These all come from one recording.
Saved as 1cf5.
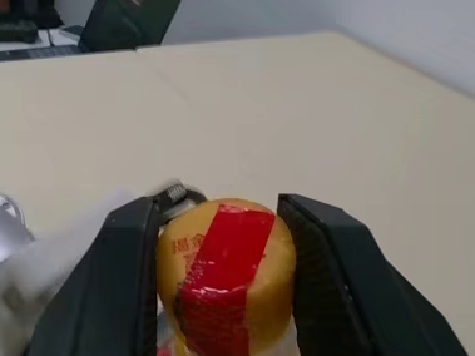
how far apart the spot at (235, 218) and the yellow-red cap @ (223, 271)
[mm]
12
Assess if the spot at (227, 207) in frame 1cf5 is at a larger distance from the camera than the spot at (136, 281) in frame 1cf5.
yes
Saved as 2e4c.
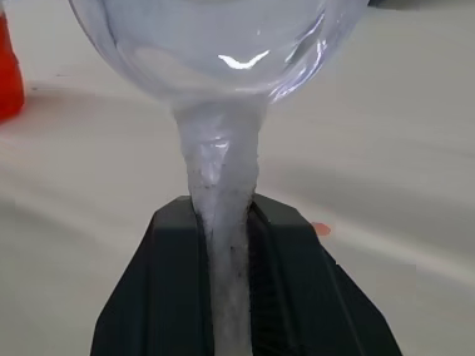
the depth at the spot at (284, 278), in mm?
69
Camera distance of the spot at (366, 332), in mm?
66
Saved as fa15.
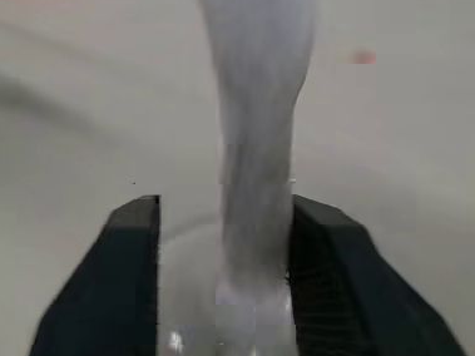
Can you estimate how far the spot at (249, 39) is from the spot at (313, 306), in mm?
41
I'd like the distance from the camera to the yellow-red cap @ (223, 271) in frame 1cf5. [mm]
84
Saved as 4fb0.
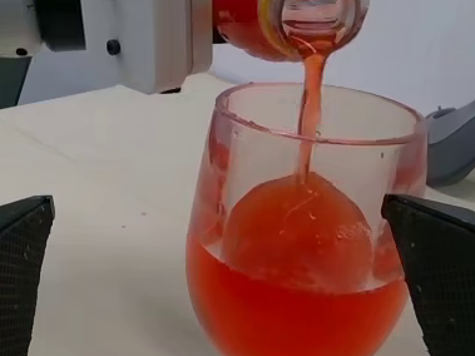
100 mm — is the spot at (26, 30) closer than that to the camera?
no
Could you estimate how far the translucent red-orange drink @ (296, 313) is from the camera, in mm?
140
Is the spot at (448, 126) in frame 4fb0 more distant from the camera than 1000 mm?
no
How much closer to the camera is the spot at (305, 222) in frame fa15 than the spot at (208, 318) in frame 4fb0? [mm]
75
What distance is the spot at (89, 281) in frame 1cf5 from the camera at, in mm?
67
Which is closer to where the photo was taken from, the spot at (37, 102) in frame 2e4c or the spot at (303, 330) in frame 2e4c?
spot at (303, 330) in frame 2e4c
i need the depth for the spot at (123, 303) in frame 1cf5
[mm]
65
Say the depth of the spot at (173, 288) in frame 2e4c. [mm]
67
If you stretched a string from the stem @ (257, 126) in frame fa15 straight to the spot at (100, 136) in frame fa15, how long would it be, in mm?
138
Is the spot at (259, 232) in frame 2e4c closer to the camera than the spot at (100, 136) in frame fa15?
yes
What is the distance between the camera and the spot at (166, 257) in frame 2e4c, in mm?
71
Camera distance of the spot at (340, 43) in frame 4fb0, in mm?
168
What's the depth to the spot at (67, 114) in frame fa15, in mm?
214
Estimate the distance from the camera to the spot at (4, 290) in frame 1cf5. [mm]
146
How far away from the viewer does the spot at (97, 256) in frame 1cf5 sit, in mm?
71
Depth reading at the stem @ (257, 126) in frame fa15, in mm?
77
